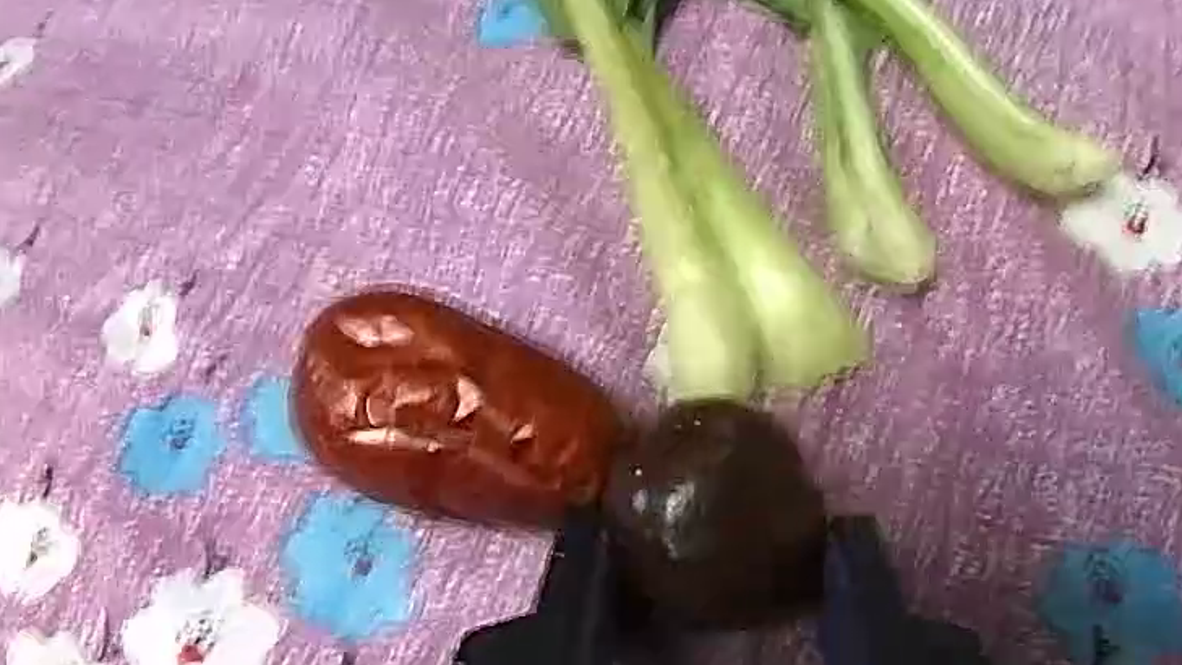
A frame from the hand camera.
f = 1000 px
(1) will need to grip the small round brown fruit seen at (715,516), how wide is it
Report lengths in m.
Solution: roughly 0.026 m
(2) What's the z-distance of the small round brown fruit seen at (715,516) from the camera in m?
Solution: roughly 0.113 m
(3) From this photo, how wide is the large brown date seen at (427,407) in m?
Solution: roughly 0.026 m
